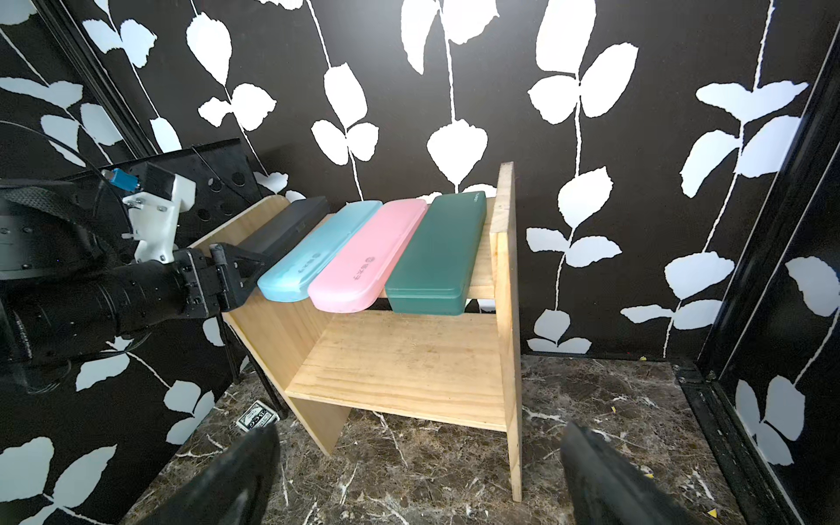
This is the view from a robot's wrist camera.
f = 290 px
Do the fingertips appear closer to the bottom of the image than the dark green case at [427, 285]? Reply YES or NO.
YES.
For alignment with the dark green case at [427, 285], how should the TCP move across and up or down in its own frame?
The gripper should go 0.8 cm right and 3.4 cm down.
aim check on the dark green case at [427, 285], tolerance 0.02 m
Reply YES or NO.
NO
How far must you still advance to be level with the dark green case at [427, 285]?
Close to 15.4 cm.
